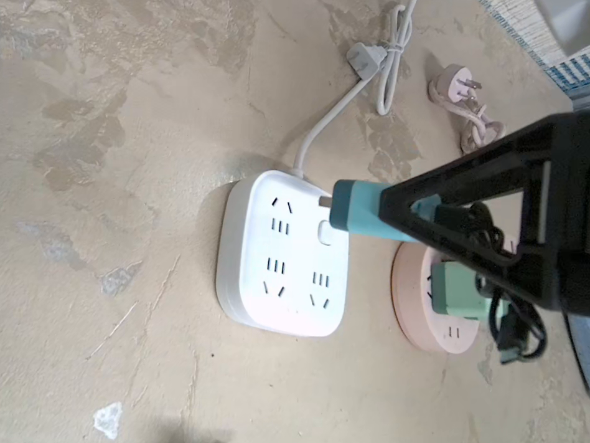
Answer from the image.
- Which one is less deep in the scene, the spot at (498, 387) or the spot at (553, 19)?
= spot at (553, 19)
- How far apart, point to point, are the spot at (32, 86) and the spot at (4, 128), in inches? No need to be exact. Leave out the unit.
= 1
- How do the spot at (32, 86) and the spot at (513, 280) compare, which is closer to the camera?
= spot at (513, 280)
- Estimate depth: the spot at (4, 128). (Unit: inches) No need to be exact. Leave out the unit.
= 8
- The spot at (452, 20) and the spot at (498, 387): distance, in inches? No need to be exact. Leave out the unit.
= 16
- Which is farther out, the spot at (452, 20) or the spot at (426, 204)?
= spot at (452, 20)
